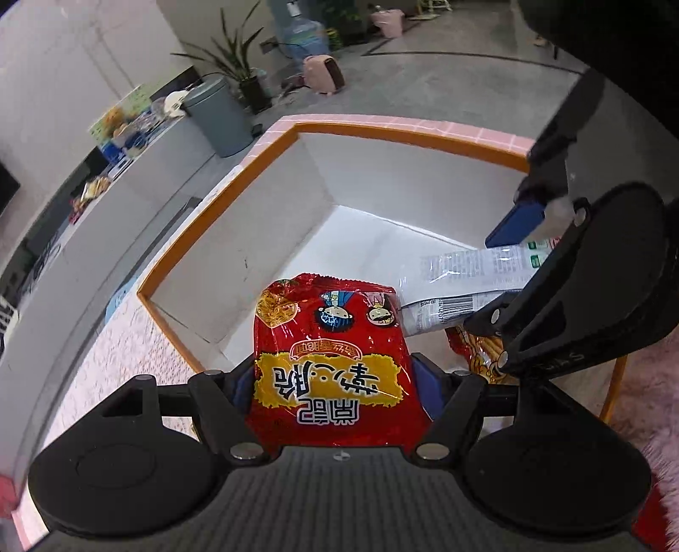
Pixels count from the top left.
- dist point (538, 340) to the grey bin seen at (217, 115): 63.1 in
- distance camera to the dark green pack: not in frame
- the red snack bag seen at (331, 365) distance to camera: 4.9 in
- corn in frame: nope
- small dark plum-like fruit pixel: small dark plum-like fruit not visible
